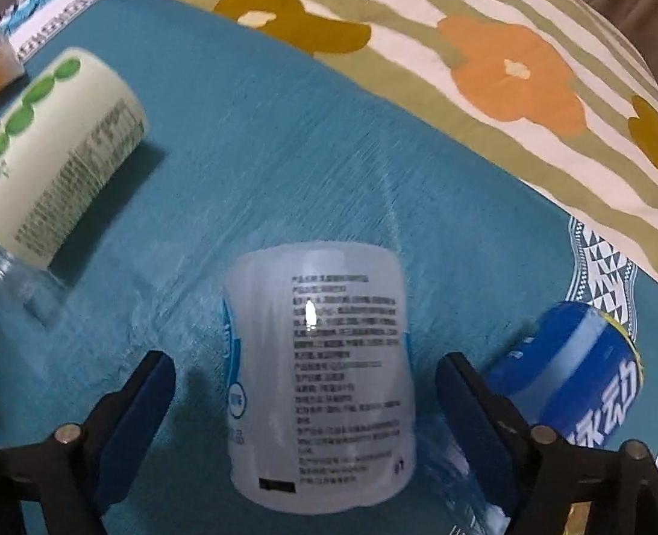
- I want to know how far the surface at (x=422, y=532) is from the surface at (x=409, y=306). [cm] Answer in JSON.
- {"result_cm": 9.2}
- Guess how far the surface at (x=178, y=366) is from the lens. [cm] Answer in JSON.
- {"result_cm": 12.0}
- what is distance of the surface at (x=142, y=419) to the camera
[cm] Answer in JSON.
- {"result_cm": 8.2}
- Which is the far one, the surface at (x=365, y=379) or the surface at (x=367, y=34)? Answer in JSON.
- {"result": "surface at (x=367, y=34)"}
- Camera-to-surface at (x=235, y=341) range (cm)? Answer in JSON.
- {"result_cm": 9.1}
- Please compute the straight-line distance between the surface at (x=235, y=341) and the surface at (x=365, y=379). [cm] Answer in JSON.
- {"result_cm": 3.4}
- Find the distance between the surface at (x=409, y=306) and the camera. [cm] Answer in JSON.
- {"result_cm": 14.0}
